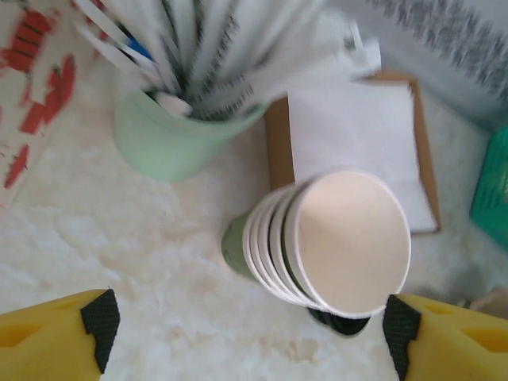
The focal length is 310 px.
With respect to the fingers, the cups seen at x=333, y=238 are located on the right.
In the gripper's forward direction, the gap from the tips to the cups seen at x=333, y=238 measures 121mm.
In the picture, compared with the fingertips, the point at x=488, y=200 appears higher.
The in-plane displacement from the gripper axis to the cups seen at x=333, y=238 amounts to 60mm to the right and 57mm down.
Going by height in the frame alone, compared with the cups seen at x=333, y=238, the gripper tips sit lower.
